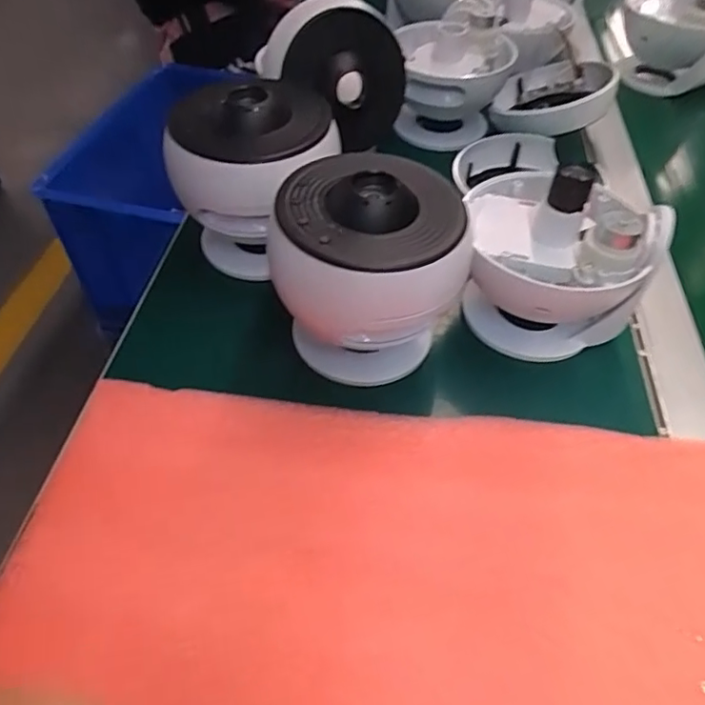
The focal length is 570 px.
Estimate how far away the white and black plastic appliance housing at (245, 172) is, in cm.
39.8
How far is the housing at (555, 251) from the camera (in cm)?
37.1
